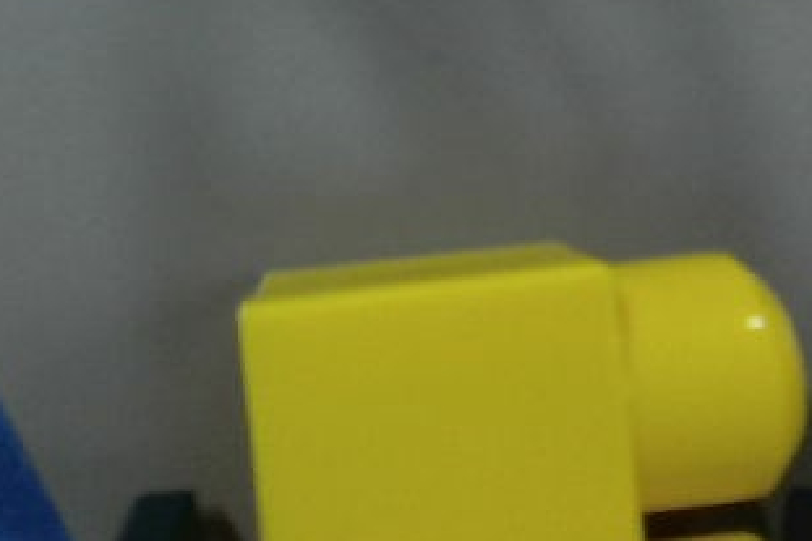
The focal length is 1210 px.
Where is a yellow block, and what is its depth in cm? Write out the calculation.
Position in the image: (471, 419)
Edges: (257, 482), (774, 482)
Size in pixels = 774 − 257 = 517 px
True size ≈ 5.8 cm
Depth = focal length × true size / size in pixels = 1210 × 5.8 / 517 = 13.6 cm
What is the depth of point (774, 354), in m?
0.134
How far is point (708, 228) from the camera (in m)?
0.157
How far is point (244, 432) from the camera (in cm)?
15.6
